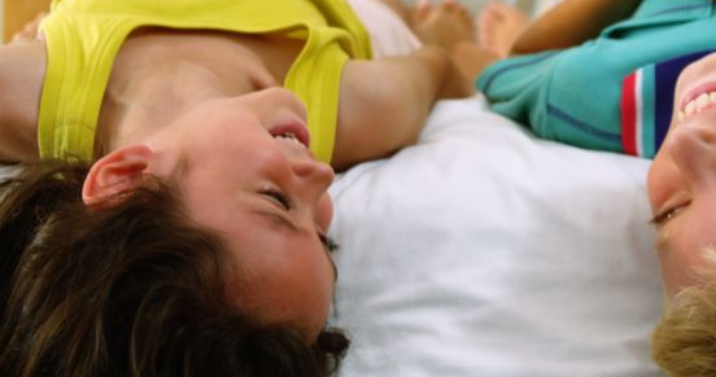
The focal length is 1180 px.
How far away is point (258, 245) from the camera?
32.1 inches

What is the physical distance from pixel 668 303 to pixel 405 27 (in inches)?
43.3

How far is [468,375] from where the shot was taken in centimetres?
80

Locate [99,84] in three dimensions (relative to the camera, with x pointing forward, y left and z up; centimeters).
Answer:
(112, 24, 10)

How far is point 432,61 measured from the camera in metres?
1.49

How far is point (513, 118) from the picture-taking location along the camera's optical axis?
1.28 meters

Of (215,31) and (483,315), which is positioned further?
(215,31)

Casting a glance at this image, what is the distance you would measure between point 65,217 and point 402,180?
295 mm

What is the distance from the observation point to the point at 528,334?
833 mm

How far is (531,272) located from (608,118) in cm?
32

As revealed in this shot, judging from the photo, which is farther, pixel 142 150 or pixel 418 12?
pixel 418 12

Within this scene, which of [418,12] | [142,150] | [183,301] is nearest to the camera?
[183,301]

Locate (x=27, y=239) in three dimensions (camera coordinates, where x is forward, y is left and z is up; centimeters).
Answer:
(85, 23, -3)

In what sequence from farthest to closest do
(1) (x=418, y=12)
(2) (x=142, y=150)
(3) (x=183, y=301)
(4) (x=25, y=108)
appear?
(1) (x=418, y=12) → (4) (x=25, y=108) → (2) (x=142, y=150) → (3) (x=183, y=301)

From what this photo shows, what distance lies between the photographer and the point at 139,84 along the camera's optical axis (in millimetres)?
1131

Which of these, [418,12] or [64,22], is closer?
[64,22]

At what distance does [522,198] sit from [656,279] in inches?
5.0

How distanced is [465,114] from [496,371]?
21.7 inches

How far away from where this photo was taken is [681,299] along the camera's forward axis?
0.78m

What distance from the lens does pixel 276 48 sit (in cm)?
130

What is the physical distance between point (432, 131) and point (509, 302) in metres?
0.42

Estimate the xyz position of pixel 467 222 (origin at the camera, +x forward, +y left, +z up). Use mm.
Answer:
(922, -85, -26)

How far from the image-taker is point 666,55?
3.87ft
